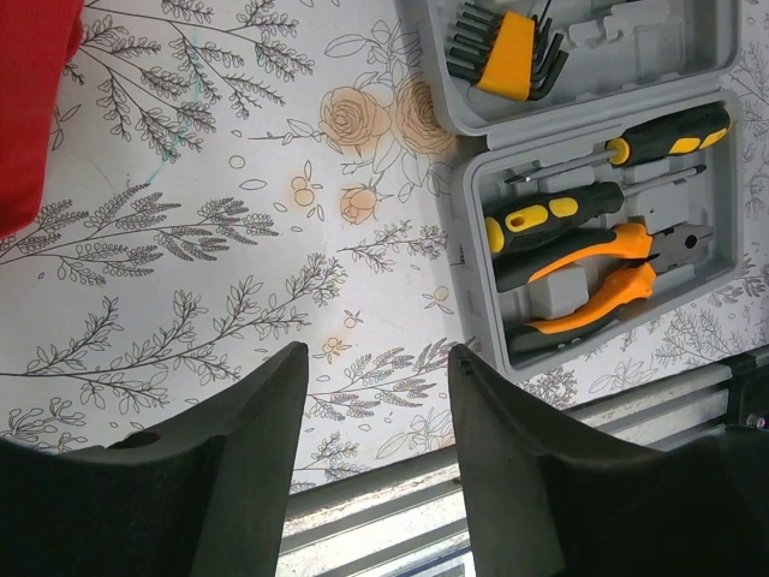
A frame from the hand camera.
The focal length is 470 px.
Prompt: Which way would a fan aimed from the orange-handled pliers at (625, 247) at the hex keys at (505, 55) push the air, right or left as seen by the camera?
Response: left

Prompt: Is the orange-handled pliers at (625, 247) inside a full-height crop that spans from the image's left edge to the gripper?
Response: no

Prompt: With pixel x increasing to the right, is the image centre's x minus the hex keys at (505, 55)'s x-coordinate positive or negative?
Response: negative

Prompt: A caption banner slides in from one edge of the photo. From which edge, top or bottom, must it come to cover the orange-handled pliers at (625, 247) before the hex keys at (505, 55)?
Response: bottom

